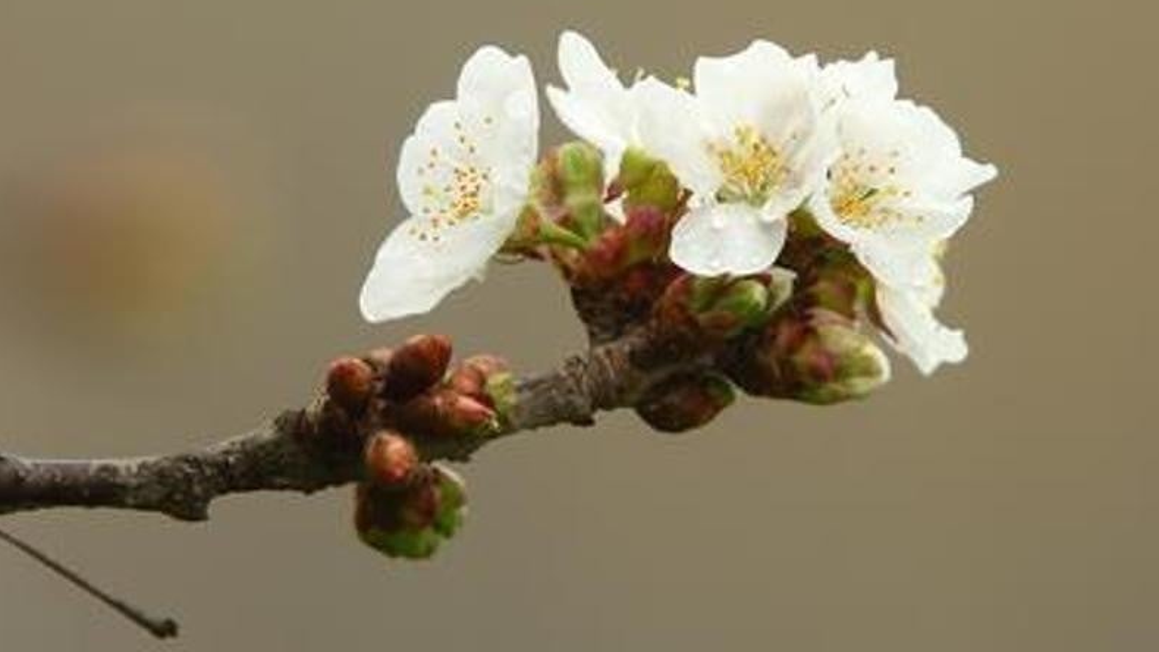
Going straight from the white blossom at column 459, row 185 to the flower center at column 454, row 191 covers 1 mm.
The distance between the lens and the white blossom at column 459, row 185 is 359 mm.
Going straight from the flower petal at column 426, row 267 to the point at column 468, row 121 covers 17 mm.
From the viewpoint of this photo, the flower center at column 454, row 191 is 359 mm away.
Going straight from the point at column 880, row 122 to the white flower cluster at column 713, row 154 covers 20 mm.
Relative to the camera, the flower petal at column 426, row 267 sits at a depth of 351 mm.
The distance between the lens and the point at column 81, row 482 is 325 mm.
